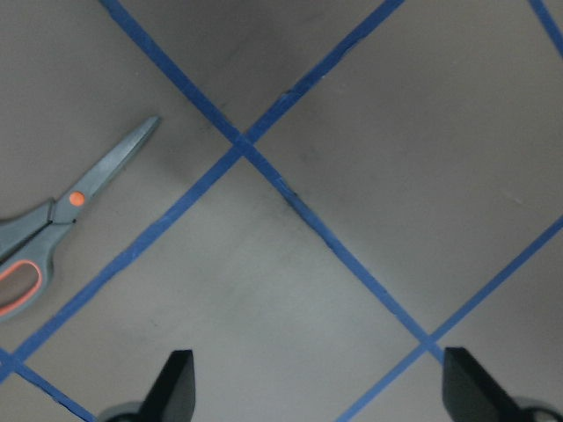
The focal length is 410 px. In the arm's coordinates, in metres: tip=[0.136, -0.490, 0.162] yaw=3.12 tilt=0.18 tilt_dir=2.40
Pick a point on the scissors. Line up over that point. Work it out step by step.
Scissors: at (30, 237)
Spot straight below the gripper: (270, 239)
Offset right in the image ~ -0.172 m
Offset up in the image ~ 0.012 m
Image right, in the arm's axes = (cos(yaw), sin(yaw)) = (cos(3.12), sin(3.12)) = (-1.000, 0.022)
Image up, in the arm's axes = (-sin(yaw), cos(yaw)) = (-0.022, -1.000)
Move = offset right * image right + offset up * image up = -0.172 * (-1.000, 0.022) + 0.012 * (-0.022, -1.000) = (0.172, -0.016) m
Target = tip + move = (0.136, -0.490) + (0.172, -0.016) = (0.308, -0.506) m
Length of the move = sqrt(0.172**2 + (-0.016)**2) = 0.173 m
Already lined up (within 0.02 m)? 0.173 >= 0.02, so no
